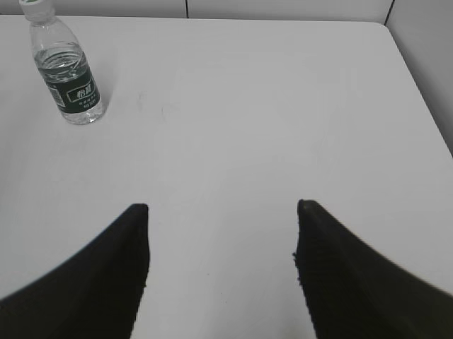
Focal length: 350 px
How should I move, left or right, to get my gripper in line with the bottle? Left
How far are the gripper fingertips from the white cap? 14.6 inches
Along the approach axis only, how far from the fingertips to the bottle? 12.6 inches
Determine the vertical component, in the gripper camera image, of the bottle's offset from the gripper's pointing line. Up 0.3 inches
